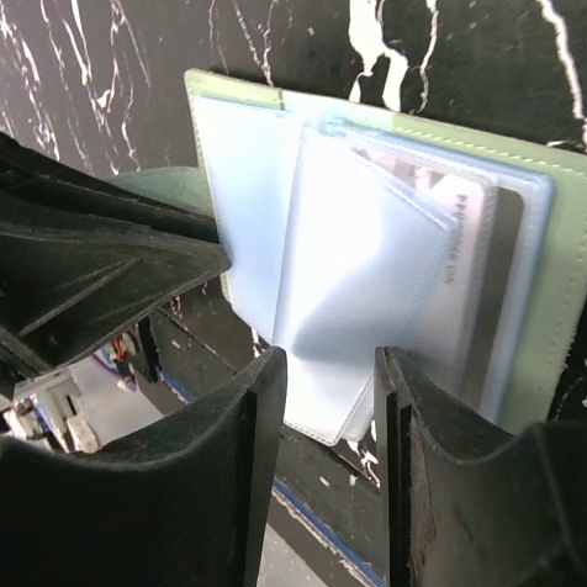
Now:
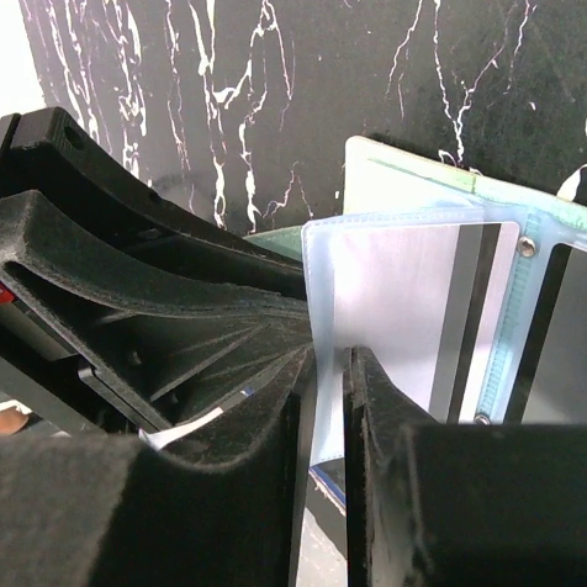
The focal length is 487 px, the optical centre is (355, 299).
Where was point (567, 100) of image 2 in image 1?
[332, 16]
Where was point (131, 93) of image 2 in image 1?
[41, 120]
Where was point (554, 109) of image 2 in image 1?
[325, 28]
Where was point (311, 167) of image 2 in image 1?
[178, 147]
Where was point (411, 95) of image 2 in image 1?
[228, 51]
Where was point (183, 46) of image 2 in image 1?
[66, 61]
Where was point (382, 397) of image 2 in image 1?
on the gripper
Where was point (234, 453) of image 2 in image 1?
on the gripper
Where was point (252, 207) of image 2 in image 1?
hidden
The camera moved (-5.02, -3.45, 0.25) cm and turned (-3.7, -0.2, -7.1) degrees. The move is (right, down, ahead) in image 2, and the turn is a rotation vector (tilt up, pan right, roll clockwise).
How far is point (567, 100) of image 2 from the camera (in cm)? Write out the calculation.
Same point in image 1: (332, 16)
Lens distortion: small
With the camera's turn undone = (332, 16) rotated by (3.7, 0.2, 7.1) degrees = (371, -28)
Disparity in x = 371 - 567 = -196 px
Pixels from centre = 371 - 355 = 16 px
Depth = (focal length * move right - pixels from centre * move ahead) / disparity = (487 * (-5.02) - 16 * 0.25) / (-196) = (-2444.74 - 4) / (-196) = -2448.74 / (-196) = 12.5 cm
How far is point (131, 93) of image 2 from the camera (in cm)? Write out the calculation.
Same point in image 1: (41, 120)
Lens distortion: small
With the camera's turn undone = (41, 120) rotated by (3.7, 0.2, 7.1) degrees = (61, 45)
Disparity in x = 61 - 131 = -70 px
Pixels from centre = 61 - 355 = -294 px
Depth = (focal length * move right - pixels from centre * move ahead) / disparity = (487 * (-5.02) - (-294) * 0.25) / (-70) = (-2444.74 - (-73.5)) / (-70) = -2371.24 / (-70) = 33.9 cm
